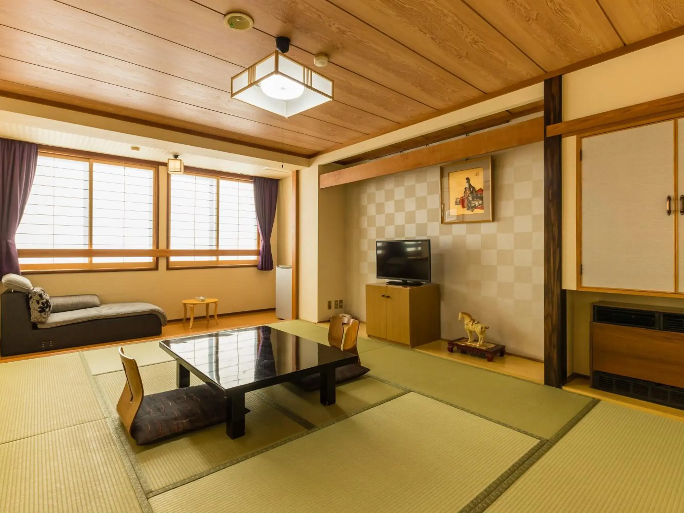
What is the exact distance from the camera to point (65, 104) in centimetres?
338

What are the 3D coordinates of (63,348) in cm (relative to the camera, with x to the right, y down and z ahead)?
(-328, 108, 406)

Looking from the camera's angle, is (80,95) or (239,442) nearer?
(239,442)

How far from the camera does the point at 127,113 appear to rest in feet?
12.2

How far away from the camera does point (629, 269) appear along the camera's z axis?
274cm

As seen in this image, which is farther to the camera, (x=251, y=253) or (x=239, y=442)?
(x=251, y=253)

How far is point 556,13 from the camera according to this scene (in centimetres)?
227

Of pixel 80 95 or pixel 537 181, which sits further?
pixel 537 181

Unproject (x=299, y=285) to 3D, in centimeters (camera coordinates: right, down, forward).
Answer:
(-72, 49, 595)

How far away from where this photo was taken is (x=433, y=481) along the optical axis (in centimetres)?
178

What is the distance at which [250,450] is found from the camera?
204cm

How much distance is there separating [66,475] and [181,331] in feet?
11.6

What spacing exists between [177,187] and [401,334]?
437 cm

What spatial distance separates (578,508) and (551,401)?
1.27m

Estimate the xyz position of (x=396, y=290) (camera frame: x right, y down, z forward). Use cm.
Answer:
(66, 41, 439)

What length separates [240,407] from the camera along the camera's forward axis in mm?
2166

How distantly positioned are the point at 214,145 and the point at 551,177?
3.73 m

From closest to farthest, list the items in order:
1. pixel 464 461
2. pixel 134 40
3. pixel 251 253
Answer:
pixel 464 461 → pixel 134 40 → pixel 251 253

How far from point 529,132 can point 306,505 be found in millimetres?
3305

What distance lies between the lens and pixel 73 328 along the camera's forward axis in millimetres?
4108

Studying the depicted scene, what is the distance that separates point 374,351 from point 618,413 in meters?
2.17

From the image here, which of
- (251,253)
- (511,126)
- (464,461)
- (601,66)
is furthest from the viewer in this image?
(251,253)

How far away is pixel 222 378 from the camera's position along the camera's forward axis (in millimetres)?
2221
